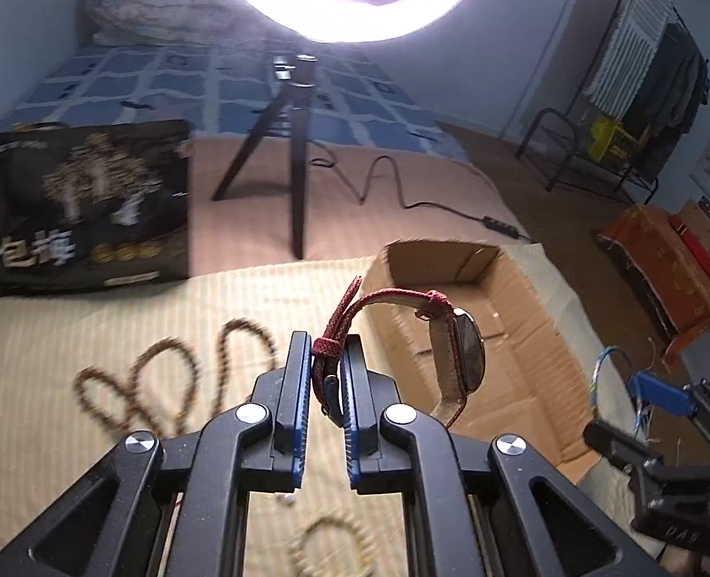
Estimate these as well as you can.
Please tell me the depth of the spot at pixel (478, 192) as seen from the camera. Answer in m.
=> 0.623
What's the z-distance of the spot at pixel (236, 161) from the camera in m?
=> 0.363
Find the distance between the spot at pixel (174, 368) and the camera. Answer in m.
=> 0.253
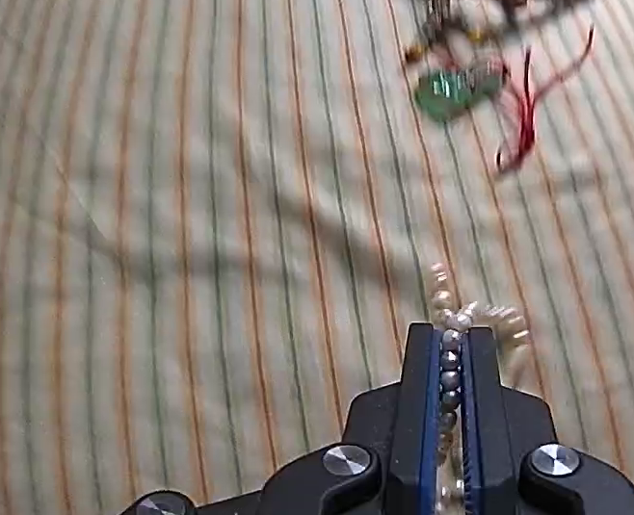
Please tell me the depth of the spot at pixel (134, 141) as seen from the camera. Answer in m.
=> 0.178
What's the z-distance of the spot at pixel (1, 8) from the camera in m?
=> 0.197
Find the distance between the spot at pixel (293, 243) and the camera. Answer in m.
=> 0.169
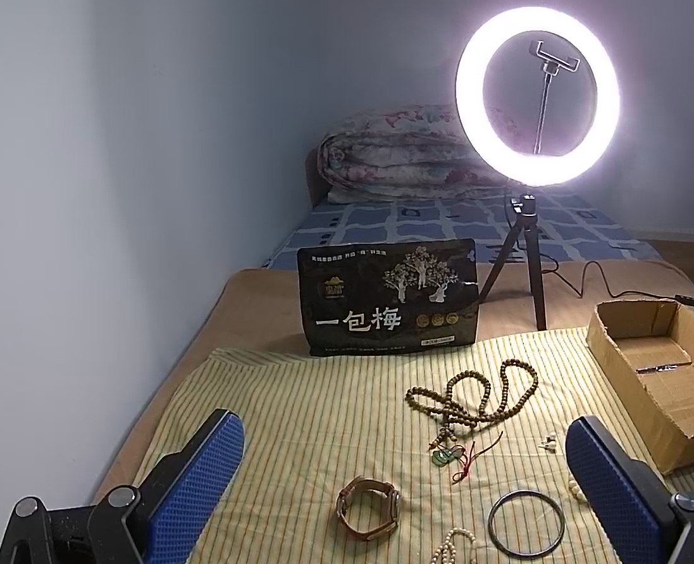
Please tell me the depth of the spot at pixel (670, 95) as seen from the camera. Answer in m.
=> 1.321
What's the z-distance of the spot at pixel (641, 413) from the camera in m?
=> 0.311
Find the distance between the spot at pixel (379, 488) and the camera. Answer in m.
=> 0.323
